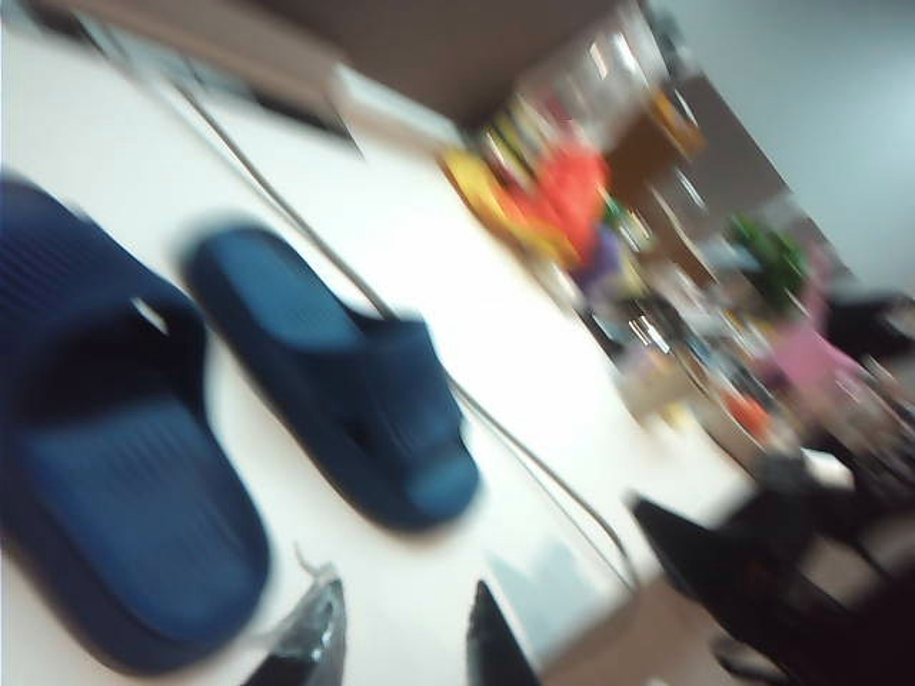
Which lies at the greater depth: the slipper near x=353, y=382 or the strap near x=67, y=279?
slipper
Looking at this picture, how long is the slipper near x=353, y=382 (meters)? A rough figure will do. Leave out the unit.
0.25
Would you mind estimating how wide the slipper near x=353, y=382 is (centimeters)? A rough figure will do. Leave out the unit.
11
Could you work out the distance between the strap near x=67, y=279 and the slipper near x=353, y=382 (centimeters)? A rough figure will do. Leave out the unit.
16
